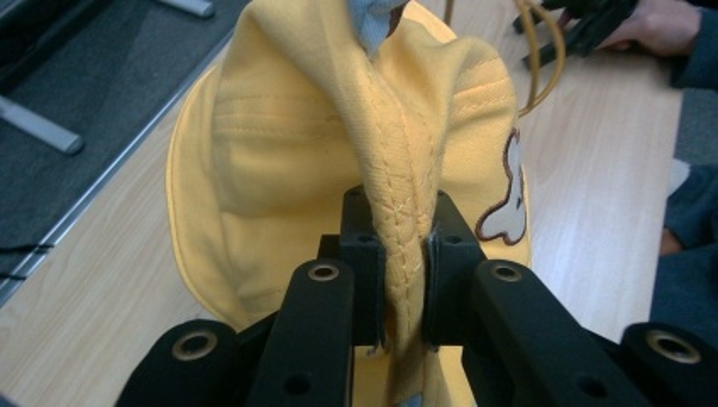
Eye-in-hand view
[request] Find the depth of point (119, 306).
[reply] Around 384 millimetres.
[request] How far is point (77, 292) from me, looking through this camera?
[reply] Around 394 millimetres.
[request] How far do you reckon point (151, 334) is from point (77, 292)?
[reply] Around 105 millimetres.
[request] What's the distance from my viewpoint to point (602, 156)?
[reply] Around 417 millimetres.
